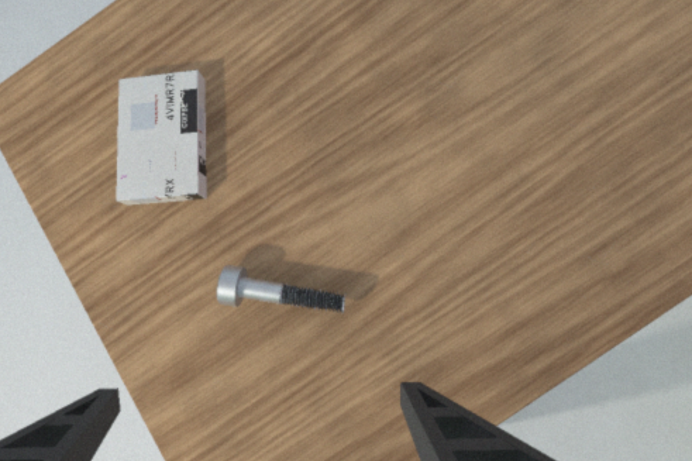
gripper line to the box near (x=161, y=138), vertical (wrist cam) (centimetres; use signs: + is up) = 6.5
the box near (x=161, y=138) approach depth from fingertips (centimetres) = 34.7
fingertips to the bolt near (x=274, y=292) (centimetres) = 28.3
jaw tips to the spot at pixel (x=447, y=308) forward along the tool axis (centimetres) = 27.4
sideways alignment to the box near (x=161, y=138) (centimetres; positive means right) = -12.8
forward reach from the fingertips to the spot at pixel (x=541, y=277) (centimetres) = 27.3
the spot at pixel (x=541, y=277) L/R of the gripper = right
